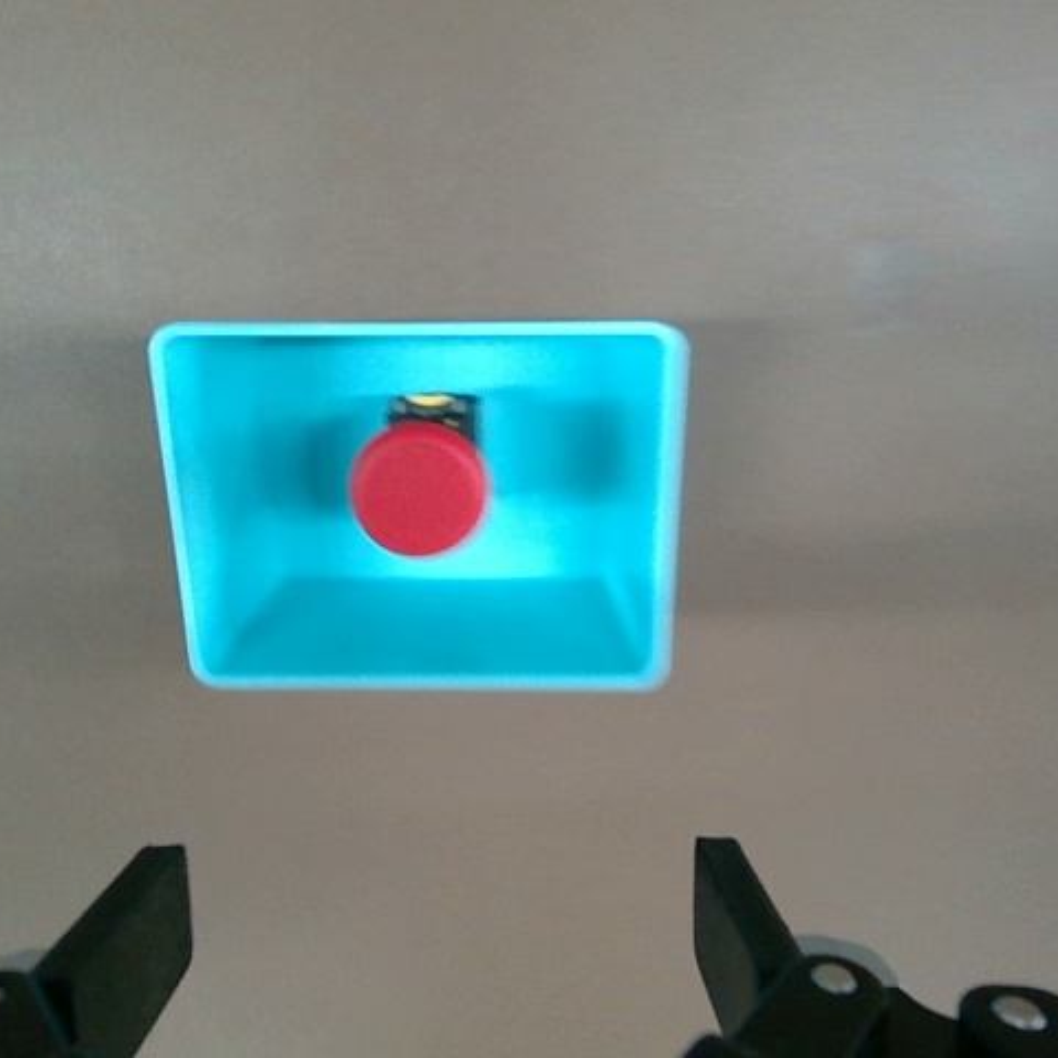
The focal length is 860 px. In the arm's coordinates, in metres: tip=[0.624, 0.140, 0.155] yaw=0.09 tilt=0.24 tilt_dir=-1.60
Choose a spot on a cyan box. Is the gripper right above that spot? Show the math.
Cyan box: at (554, 596)
Where the gripper would land: (484, 570)
Gap right in the picture ≈ 0.025 m
Gap up in the picture ≈ -0.007 m
Picture right, in the arm's axes = (cos(yaw), sin(yaw)) = (cos(0.09), sin(0.09)) = (0.996, 0.090)
Picture up, in the arm's axes = (-sin(yaw), cos(yaw)) = (-0.090, 0.996)
Move = gap right * picture right + gap up * picture up = 0.025 * (0.996, 0.090) + (-0.007) * (-0.090, 0.996) = (0.026, -0.005) m
New position = tip + move = (0.624, 0.140) + (0.026, -0.005) = (0.650, 0.135) m
Length of the move = sqrt(0.026^2 + (-0.005)^2) = 0.026 m
Lined up (within 0.02 m)? 0.026 >= 0.02, so no
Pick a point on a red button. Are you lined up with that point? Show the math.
Red button: at (417, 479)
Where the gripper would land: (484, 570)
Gap right in the picture ≈ -0.012 m
Gap up in the picture ≈ 0.054 m
Picture right, in the arm's axes = (cos(yaw), sin(yaw)) = (cos(0.09), sin(0.09)) = (0.996, 0.090)
Picture up, in the arm's axes = (-sin(yaw), cos(yaw)) = (-0.090, 0.996)
Move = gap right * picture right + gap up * picture up = -0.012 * (0.996, 0.090) + 0.054 * (-0.090, 0.996) = (-0.017, 0.053) m
New position = tip + move = (0.624, 0.140) + (-0.017, 0.053) = (0.607, 0.193) m
Length of the move = sqrt((-0.017)^2 + 0.053^2) = 0.056 m
Lined up (within 0.02 m)? 0.056 >= 0.02, so no
